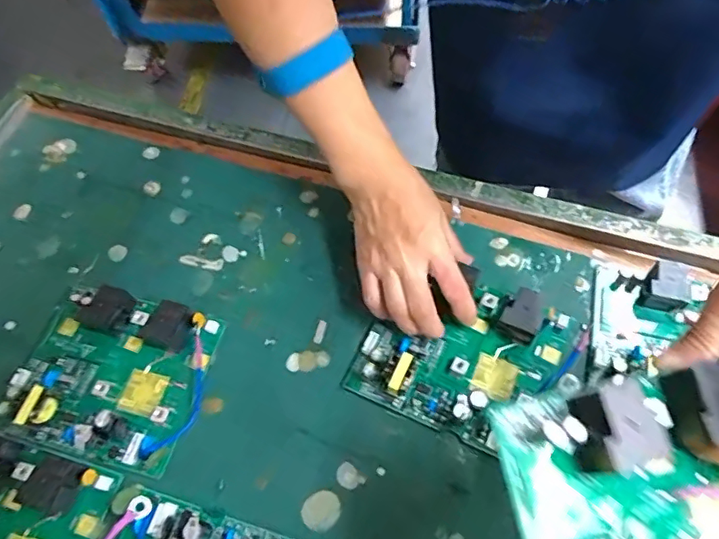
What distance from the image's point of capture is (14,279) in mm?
443

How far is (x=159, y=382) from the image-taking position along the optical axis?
38.5 cm

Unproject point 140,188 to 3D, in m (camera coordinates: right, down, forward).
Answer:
(-0.190, -0.070, 0.470)

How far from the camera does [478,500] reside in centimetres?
33.4

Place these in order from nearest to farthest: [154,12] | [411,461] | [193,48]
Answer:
[411,461] < [154,12] < [193,48]

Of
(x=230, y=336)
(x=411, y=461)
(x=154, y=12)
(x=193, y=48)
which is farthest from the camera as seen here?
(x=193, y=48)

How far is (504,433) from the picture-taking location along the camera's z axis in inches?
8.12

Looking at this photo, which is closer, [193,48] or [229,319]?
[229,319]

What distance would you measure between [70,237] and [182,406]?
184 mm

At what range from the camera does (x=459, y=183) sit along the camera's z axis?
1.423 ft

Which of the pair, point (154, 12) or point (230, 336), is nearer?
point (230, 336)

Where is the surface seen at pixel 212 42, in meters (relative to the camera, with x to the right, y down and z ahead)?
(-0.317, -0.491, 1.163)

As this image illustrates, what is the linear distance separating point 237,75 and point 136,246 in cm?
79.9

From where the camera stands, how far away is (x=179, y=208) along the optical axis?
45.6 centimetres

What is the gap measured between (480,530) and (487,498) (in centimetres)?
1.9

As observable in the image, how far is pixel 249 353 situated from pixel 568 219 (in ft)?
0.882

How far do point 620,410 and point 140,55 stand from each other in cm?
114.0

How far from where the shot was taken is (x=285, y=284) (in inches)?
16.39

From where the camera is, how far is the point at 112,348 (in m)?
0.399

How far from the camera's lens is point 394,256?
0.353 metres

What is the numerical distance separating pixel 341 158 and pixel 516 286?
166 millimetres

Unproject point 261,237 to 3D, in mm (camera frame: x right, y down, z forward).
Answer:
(-79, -26, 437)
